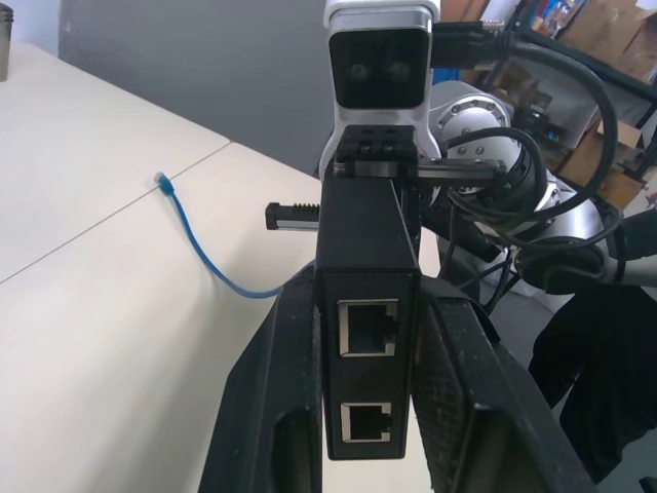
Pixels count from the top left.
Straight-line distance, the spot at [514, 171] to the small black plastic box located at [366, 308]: 230 millimetres.
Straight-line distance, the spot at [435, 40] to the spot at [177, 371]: 263 millimetres.
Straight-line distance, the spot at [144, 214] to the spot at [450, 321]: 405 millimetres.
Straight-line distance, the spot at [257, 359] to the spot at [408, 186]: 110 millimetres.
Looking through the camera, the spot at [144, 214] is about 413 millimetres away.
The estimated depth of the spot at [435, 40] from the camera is 166 millimetres.
